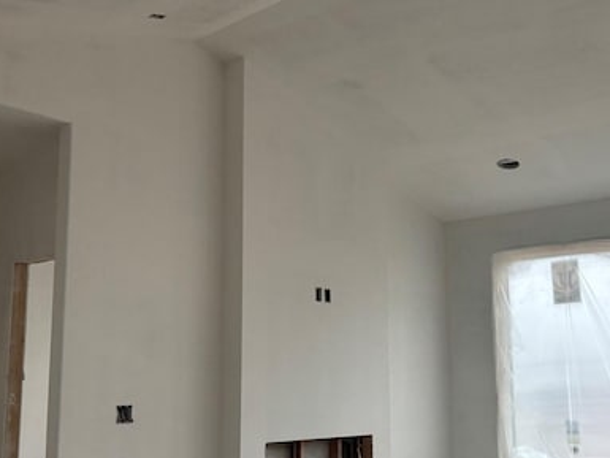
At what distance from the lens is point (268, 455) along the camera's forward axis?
505cm

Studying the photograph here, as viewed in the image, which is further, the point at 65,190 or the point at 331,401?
the point at 331,401

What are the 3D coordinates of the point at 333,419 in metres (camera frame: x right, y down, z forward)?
(0.20, 1.36, 5.23)

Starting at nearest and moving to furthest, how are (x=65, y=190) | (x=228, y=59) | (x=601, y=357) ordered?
(x=65, y=190)
(x=228, y=59)
(x=601, y=357)

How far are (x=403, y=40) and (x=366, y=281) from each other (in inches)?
77.6

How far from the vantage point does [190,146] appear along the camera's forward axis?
4814 mm

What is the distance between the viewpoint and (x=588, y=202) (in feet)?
20.9

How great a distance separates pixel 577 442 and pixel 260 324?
119 inches

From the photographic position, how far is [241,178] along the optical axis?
4.88m

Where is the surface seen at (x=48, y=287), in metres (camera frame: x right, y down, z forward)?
(-2.96, 0.67, 8.34)

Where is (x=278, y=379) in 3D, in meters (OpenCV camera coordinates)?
(-0.18, 1.00, 4.85)

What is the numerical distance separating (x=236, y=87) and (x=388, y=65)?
102 cm

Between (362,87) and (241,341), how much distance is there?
1933 millimetres

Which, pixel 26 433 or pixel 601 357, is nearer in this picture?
pixel 601 357

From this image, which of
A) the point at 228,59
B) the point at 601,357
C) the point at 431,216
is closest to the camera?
the point at 228,59

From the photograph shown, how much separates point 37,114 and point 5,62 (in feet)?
1.02

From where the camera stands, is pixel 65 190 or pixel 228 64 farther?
pixel 228 64

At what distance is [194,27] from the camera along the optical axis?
4.50 m

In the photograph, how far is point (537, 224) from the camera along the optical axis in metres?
6.63

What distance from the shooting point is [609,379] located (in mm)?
5936

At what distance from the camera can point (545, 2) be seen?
4016 millimetres

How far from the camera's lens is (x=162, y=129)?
465 centimetres

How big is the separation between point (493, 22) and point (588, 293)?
9.34ft
